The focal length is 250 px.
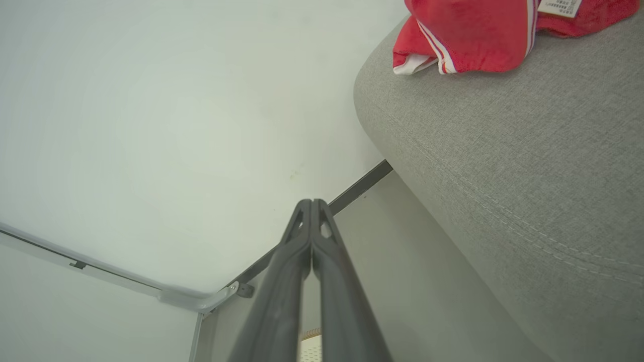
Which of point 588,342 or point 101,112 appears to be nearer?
point 588,342

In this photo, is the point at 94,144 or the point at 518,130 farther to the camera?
the point at 94,144

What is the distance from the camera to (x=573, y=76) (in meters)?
0.166

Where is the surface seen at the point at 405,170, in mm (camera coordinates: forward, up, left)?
(328, 41, -111)

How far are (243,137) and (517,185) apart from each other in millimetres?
548

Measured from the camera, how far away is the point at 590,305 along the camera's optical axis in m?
0.142

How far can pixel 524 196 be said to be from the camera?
0.173 metres

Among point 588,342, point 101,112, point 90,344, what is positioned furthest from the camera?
point 90,344

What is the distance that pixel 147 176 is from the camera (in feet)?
1.989

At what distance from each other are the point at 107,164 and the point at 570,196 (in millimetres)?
800

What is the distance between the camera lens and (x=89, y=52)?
1.406ft

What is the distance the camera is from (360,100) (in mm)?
440

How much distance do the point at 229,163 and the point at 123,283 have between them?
22.56 inches

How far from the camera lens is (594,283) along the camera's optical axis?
5.42 inches

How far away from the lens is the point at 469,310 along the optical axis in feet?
1.420

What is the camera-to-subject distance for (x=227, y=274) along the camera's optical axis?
0.894 metres

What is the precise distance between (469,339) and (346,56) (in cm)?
59.0

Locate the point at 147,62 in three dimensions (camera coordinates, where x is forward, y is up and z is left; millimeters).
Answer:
(458, 269, 339)

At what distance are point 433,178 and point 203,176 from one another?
1.876ft

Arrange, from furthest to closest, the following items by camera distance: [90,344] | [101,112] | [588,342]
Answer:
[90,344], [101,112], [588,342]

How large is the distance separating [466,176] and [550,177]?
0.199 ft

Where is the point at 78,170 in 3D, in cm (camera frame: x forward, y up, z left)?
(56.6, 7.5, 59.0)

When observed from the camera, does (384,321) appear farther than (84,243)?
No
